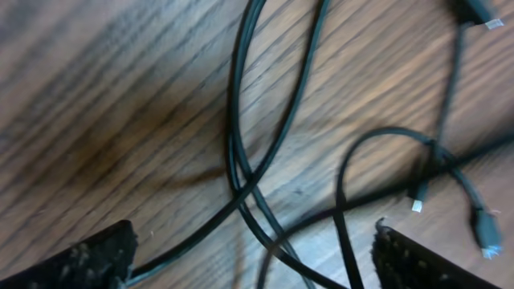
**Question:** How far ahead of your fingertips is the plug @ (484, 225), counting only the way the gripper faces, in meters? Leave out the unit.
**Answer:** 0.074

**Question:** On which side, left or right, of the fingers is the plug @ (484, 225)?
**Answer:** right

